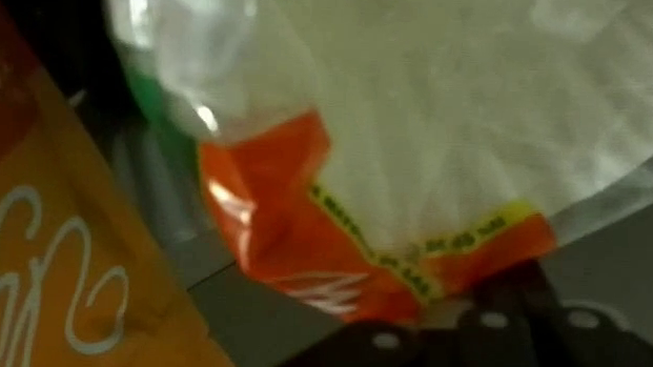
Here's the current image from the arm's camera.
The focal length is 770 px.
Subtracting the depth of the surface at 469,346 from that of the surface at 127,324 gives 9.9 cm.
Out of the surface at 480,268 and the surface at 89,238, the one further from the camera is the surface at 89,238.
The camera is separated from the surface at 4,45 by 16.2 cm.
